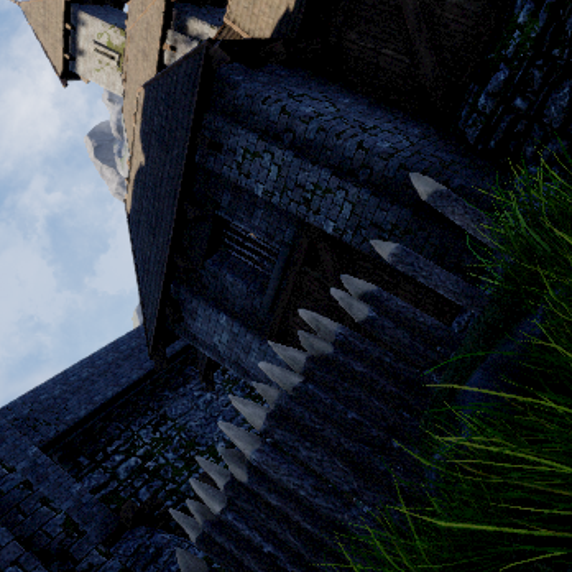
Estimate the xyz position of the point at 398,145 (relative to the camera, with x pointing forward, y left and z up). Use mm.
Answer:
(9055, -1834, 2282)

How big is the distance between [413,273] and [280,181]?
4.07m

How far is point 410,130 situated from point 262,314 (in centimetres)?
451

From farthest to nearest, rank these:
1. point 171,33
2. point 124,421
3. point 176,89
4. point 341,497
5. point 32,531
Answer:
point 124,421 → point 171,33 → point 176,89 → point 32,531 → point 341,497

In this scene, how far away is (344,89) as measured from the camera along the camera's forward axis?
37.0 feet

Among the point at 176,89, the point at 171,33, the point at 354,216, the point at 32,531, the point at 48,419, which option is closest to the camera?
the point at 32,531

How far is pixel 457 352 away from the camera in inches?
166

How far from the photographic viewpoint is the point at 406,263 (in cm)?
603

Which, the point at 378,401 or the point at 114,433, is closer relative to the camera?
the point at 378,401

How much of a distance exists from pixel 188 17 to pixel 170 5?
598mm

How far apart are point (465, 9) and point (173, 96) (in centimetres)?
553

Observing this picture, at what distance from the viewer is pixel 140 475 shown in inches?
773

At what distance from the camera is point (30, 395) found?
2054cm

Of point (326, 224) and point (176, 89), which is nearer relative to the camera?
point (326, 224)

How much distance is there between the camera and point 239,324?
1114 centimetres

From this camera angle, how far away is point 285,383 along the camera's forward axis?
16.9ft

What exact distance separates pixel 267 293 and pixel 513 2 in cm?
651

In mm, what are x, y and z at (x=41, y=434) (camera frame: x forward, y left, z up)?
(19234, 9383, -5758)

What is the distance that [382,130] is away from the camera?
9518 millimetres

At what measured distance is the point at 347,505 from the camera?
4.64 metres

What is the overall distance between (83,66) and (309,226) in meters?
22.8

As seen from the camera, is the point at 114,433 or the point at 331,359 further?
the point at 114,433

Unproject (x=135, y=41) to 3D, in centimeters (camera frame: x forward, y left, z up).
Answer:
(1877, 532, 845)
